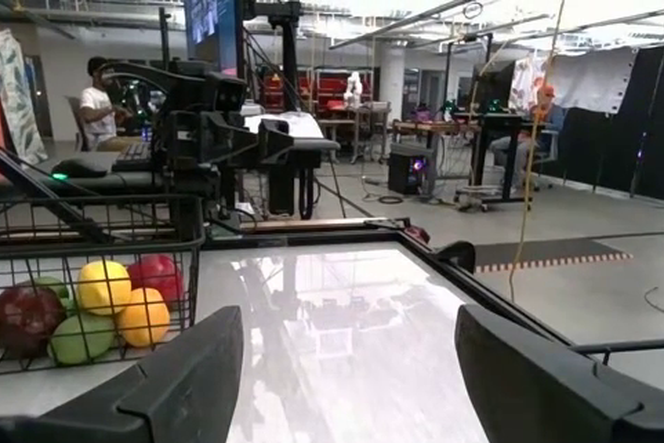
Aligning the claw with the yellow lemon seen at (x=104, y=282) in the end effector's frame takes 0.195 m left and 0.112 m down.
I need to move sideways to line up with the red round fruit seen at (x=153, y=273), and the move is 0.182 m left.
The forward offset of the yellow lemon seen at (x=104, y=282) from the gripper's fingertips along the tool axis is 0.270 m.
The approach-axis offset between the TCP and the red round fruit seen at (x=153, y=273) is 0.359 m.
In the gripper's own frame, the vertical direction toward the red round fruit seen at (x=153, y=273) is down.
